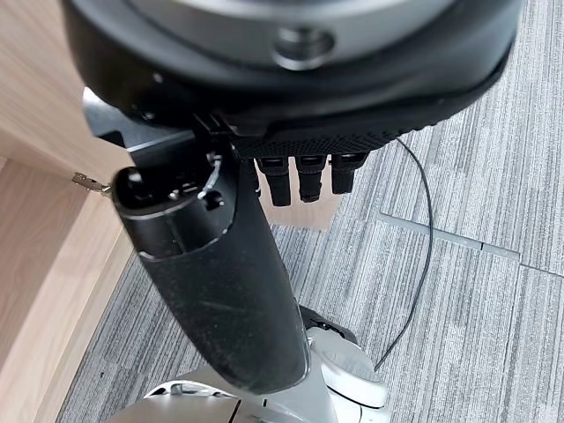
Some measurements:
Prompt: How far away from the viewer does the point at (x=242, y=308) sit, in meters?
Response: Roughly 0.075 m.

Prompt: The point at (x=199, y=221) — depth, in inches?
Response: It's roughly 2.1 in from the lens.

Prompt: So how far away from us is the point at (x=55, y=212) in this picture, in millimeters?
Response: About 481 mm from the camera.

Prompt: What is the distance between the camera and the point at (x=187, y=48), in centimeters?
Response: About 3.9 cm from the camera.

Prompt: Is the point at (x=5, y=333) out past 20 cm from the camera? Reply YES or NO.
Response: YES.

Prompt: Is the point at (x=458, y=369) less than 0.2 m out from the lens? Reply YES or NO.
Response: NO.

